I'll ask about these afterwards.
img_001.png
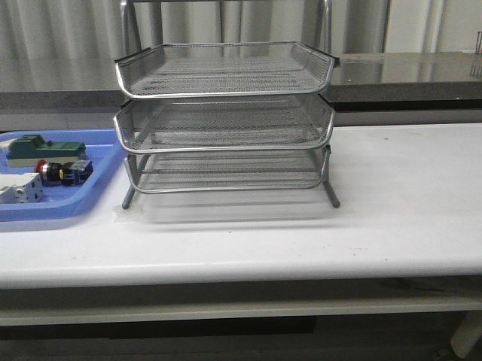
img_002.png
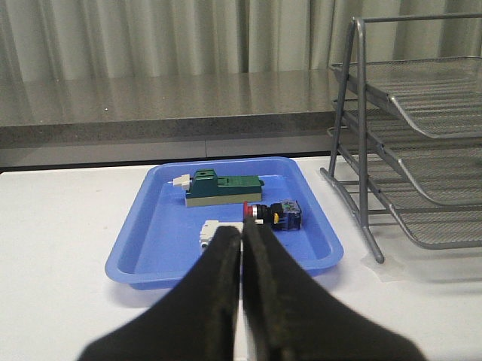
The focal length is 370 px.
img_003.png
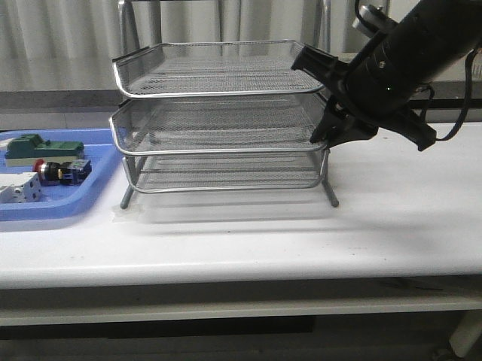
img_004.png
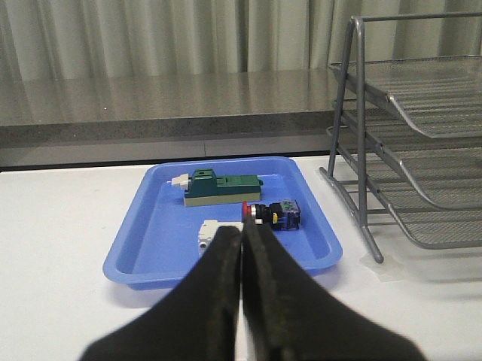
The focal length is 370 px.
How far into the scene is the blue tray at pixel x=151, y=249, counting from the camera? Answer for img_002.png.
47.5 cm
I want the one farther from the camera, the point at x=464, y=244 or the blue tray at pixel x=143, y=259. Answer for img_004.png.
the blue tray at pixel x=143, y=259
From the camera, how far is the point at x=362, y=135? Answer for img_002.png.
45.5 cm
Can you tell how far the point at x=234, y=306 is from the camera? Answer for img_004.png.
8.7 cm
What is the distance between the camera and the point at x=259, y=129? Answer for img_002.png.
74.1 cm
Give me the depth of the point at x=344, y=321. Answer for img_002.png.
6.6 cm
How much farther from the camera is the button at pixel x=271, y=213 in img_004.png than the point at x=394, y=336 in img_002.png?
42.7 cm
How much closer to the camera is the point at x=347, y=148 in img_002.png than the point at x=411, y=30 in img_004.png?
69.7 cm
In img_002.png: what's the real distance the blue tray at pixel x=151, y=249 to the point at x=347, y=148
35.1 cm
